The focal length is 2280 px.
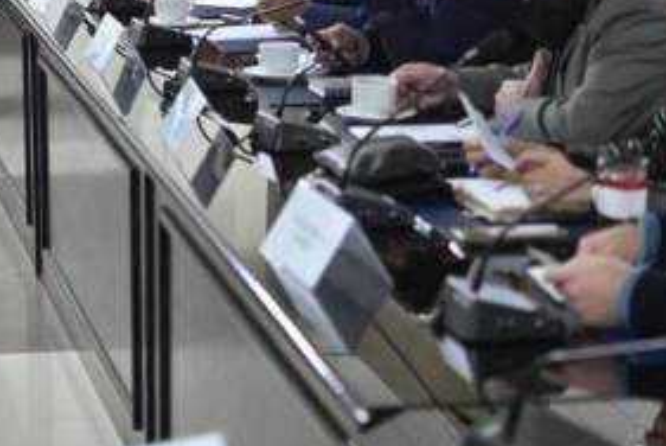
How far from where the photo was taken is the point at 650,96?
368 centimetres

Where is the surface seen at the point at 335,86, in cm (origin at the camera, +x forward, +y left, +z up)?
(417, 0, 25)

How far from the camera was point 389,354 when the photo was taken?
2407mm

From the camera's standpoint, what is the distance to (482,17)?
4431 millimetres

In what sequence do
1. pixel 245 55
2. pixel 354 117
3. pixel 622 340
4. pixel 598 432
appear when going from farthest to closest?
1. pixel 245 55
2. pixel 354 117
3. pixel 622 340
4. pixel 598 432

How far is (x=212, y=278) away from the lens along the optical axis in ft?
10.1

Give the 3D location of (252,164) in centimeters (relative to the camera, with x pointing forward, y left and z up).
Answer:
(344, 12, 9)

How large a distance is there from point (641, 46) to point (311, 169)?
0.61 metres

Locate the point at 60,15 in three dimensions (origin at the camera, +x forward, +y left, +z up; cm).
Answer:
(521, 62, 48)

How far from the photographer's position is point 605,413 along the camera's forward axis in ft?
7.14

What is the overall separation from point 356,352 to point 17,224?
3.68 meters

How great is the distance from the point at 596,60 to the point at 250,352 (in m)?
1.10

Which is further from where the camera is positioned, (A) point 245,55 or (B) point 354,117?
(A) point 245,55

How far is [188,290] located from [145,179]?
407 mm

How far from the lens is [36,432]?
430cm

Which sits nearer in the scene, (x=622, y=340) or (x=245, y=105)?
(x=622, y=340)

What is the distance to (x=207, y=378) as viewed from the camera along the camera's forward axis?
10.6ft

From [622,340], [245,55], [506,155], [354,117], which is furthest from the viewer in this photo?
[245,55]

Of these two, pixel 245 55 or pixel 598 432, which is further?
pixel 245 55

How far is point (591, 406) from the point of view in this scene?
7.20 feet

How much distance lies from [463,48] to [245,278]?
171 cm

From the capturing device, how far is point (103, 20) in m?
4.88

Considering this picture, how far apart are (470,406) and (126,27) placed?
111 inches
